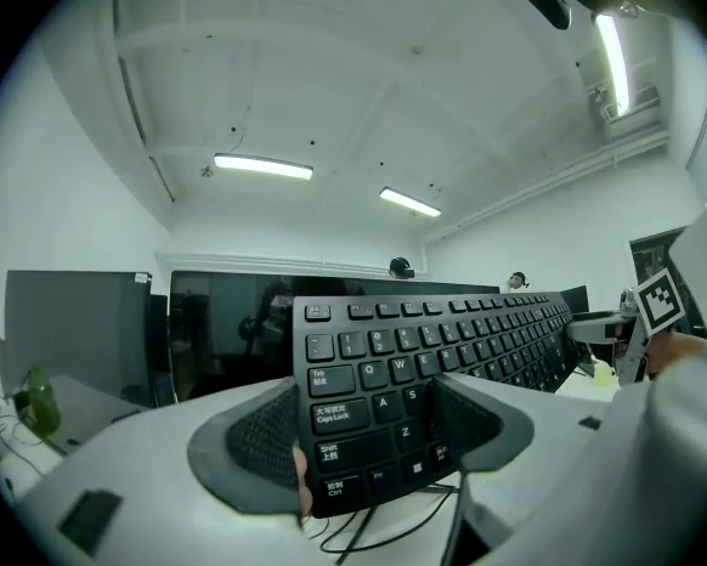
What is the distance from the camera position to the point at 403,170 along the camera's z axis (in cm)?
272.2

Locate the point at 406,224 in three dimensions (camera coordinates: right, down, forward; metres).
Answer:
(1.238, -1.409, 4.136)

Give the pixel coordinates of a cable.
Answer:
(343, 550)

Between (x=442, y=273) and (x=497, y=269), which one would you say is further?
(x=442, y=273)

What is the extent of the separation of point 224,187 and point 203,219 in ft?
2.178

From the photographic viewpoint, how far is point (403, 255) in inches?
162.57

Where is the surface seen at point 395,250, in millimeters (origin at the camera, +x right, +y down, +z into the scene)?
(944, -736, 4053)

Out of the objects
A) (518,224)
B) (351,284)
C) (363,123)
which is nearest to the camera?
(351,284)

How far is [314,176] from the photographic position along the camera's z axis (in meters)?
2.774

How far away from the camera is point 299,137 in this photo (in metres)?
2.095

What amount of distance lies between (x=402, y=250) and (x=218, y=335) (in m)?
4.236

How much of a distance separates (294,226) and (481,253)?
359.4 centimetres

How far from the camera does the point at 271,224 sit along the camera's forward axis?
3.144 m

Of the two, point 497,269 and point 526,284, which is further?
point 497,269

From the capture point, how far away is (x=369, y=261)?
379.7cm

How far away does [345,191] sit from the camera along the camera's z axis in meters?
3.143

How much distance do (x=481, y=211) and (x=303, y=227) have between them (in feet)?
10.816

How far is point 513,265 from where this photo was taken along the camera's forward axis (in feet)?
8.144
